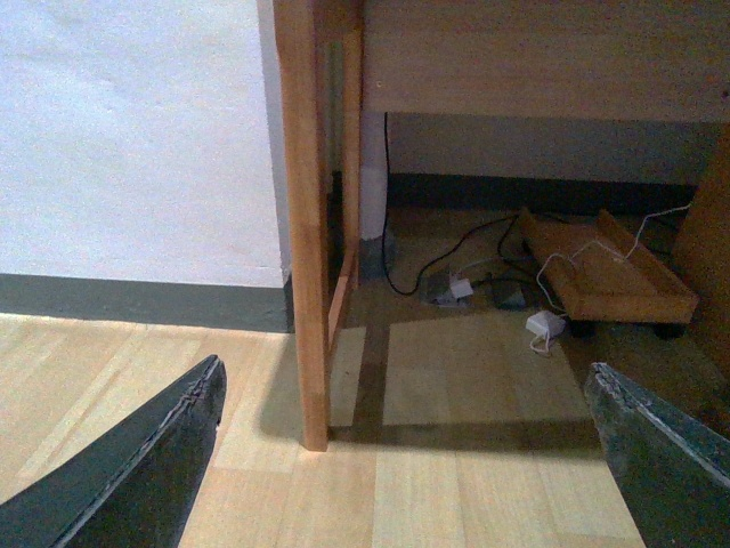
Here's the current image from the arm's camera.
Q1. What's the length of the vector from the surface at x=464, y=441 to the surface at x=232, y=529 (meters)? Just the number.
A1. 0.362

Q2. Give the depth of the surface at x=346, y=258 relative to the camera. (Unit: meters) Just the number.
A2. 1.018

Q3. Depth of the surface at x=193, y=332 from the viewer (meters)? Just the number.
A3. 0.955

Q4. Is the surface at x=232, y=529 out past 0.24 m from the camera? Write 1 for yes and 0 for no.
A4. 1

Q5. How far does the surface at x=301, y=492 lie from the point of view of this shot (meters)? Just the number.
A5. 0.642

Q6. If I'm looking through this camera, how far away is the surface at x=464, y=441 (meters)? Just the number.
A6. 0.716

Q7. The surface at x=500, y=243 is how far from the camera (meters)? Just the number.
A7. 1.266

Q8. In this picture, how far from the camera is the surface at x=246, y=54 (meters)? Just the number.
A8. 0.672

